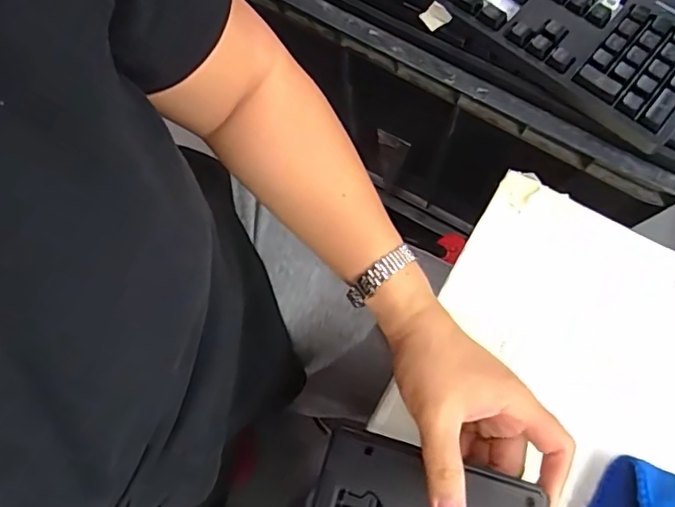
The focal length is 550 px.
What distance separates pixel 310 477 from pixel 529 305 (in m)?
0.813

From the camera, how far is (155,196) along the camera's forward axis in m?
0.234

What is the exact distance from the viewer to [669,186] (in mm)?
396

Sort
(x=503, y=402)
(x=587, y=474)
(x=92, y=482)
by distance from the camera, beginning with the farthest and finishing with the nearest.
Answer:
(x=587, y=474) → (x=503, y=402) → (x=92, y=482)

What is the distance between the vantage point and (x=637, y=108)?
37.7 cm

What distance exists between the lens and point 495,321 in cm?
44.8

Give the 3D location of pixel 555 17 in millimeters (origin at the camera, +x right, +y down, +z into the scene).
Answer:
(179, -192, 410)

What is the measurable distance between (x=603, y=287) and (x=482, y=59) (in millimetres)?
210

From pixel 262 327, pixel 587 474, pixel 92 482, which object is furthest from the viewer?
pixel 262 327

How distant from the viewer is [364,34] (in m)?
0.447

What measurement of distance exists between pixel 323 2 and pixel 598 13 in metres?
0.231

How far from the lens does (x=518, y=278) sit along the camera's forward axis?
1.472 ft

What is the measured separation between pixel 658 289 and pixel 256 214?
342mm

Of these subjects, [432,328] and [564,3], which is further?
[564,3]

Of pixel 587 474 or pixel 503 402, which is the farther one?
pixel 587 474

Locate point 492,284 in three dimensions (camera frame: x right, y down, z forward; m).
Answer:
(0.132, 0.025, 0.452)

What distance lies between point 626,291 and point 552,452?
0.536 ft

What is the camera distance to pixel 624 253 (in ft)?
1.398

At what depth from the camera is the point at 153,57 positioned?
26.9 centimetres

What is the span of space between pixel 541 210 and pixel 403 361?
0.185 meters

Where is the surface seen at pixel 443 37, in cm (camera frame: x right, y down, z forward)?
(9.1, -18.2, 43.6)

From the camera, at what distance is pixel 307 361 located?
47.8 cm

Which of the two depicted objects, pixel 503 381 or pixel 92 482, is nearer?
pixel 92 482
